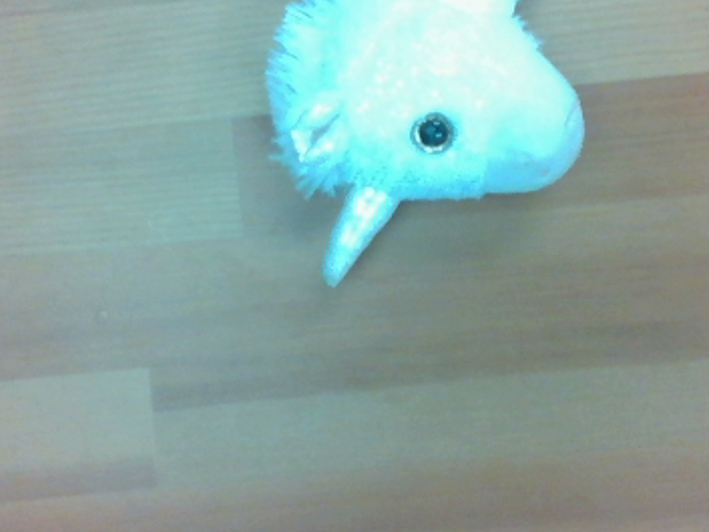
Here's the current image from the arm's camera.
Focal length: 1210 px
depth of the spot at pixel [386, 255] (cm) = 50
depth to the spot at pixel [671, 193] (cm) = 50
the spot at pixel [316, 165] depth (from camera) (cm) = 46
